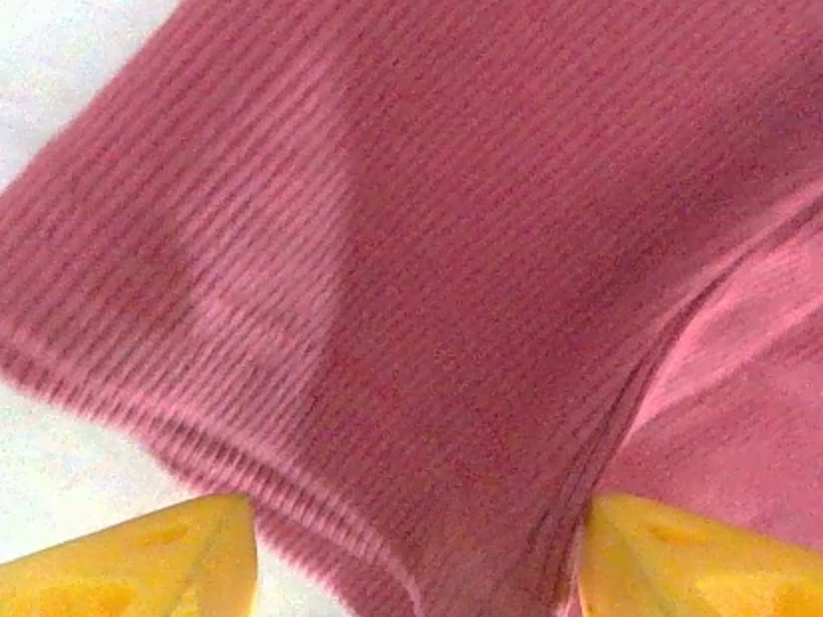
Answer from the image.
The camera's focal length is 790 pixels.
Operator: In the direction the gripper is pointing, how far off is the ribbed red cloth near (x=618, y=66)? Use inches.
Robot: In the pointing direction, the distance still to close between the jaws and the ribbed red cloth near (x=618, y=66) is 0.7 in.
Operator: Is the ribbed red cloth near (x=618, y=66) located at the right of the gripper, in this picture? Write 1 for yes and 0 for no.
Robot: 1
